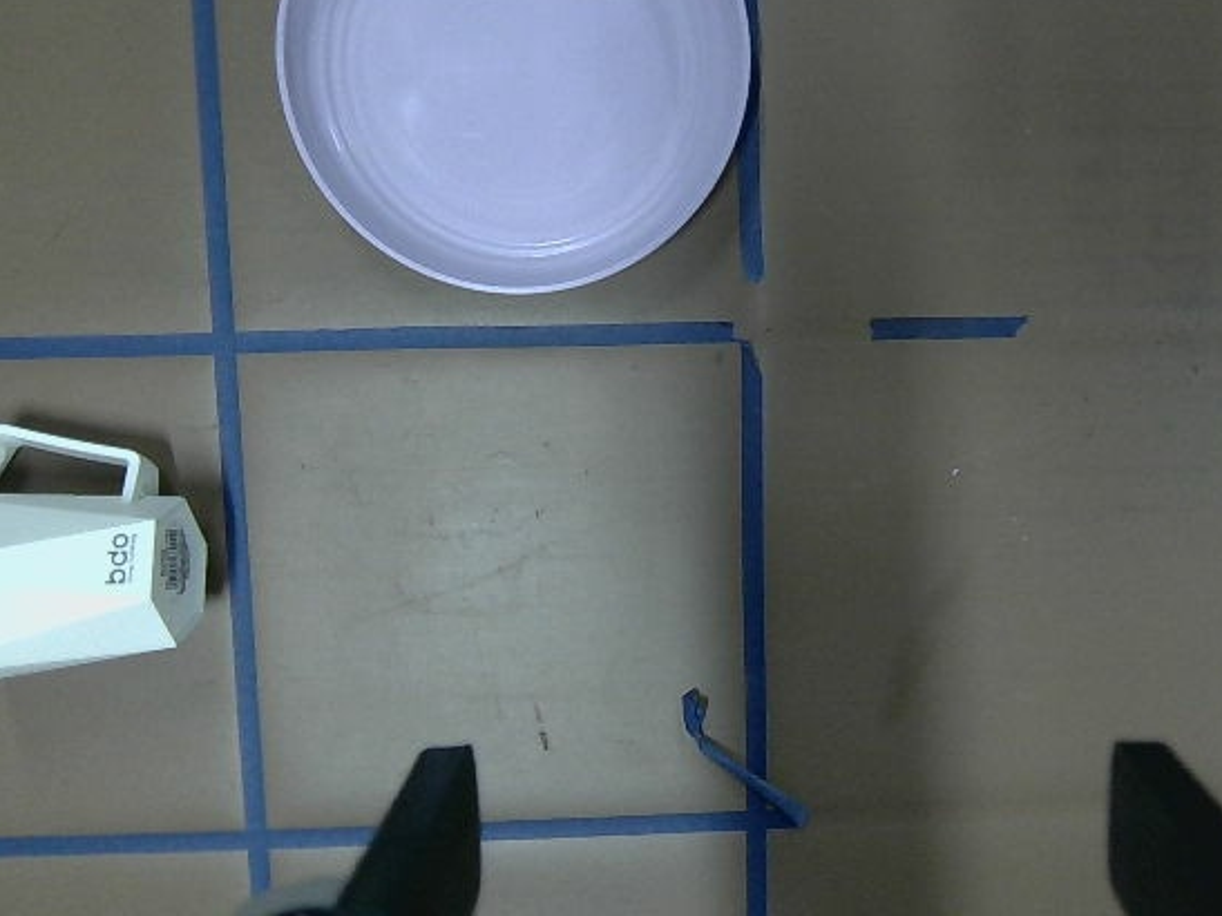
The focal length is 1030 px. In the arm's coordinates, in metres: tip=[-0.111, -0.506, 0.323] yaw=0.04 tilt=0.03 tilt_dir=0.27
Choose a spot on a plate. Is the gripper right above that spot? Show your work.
Plate: at (517, 50)
Where the gripper would land: (723, 437)
Gap right in the image ≈ -0.091 m
Gap up in the image ≈ 0.176 m
Image right, in the arm's axes = (cos(yaw), sin(yaw)) = (cos(0.04), sin(0.04)) = (0.999, 0.040)
Image up, in the arm's axes = (-sin(yaw), cos(yaw)) = (-0.040, 0.999)
Move = gap right * image right + gap up * image up = -0.091 * (0.999, 0.040) + 0.176 * (-0.040, 0.999) = (-0.098, 0.172) m
New position = tip + move = (-0.111, -0.506) + (-0.098, 0.172) = (-0.209, -0.334) m
Distance to move = sqrt((-0.098)^2 + 0.172^2) = 0.198 m
Lined up (within 0.02 m)? 0.198 >= 0.02, so no
